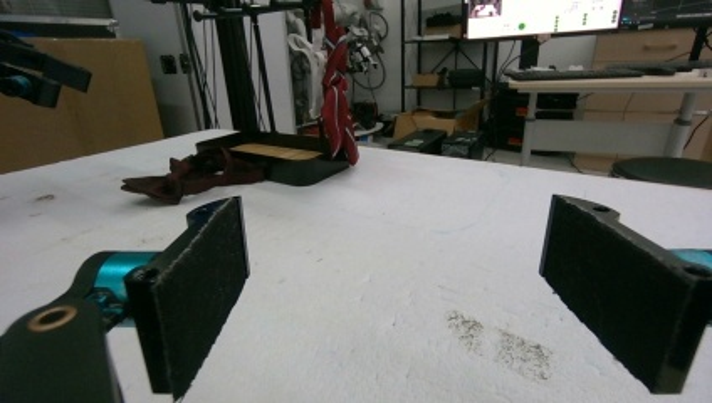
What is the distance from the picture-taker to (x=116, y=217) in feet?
1.130

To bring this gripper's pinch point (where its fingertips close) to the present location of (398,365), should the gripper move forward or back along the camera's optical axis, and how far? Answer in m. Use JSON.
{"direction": "forward", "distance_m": 0.057}

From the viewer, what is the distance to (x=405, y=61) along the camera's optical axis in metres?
3.393

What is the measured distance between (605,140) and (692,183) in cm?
73.1

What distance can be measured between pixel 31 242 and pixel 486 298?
0.360 metres

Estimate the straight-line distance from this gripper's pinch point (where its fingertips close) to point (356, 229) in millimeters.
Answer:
188

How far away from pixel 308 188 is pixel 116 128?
187.0 cm

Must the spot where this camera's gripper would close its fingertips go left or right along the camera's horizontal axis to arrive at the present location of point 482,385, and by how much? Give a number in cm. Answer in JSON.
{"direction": "right", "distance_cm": 4.6}

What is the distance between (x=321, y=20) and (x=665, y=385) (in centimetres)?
39.8

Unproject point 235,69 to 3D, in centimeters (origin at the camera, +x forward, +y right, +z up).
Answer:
(143.9, -47.5, 51.9)

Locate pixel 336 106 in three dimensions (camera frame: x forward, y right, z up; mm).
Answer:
(365, -19, 94)

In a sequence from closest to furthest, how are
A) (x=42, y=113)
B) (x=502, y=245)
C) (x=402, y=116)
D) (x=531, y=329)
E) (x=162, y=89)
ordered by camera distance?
(x=531, y=329) → (x=502, y=245) → (x=42, y=113) → (x=162, y=89) → (x=402, y=116)

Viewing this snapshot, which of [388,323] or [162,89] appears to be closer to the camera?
[388,323]

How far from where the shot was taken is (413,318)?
7.81 inches

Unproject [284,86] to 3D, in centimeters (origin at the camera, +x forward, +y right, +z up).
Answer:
(271.7, -53.1, 85.2)

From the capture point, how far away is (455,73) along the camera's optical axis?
2.949 meters

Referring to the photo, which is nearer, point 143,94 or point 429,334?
point 429,334

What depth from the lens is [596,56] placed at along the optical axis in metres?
2.072

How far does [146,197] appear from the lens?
391 millimetres

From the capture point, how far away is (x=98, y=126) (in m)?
1.757

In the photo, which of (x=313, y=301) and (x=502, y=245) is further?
(x=502, y=245)

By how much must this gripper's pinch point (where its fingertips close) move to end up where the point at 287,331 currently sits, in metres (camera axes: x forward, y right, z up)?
(0.082, -0.045, -0.063)

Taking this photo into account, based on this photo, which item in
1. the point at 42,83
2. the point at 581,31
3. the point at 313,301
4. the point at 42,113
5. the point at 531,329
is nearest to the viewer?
the point at 531,329

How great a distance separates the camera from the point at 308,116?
10.701 feet

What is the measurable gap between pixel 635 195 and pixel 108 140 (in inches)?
83.12

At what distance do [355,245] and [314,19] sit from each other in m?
0.254

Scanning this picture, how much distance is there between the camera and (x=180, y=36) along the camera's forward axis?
6.757 ft
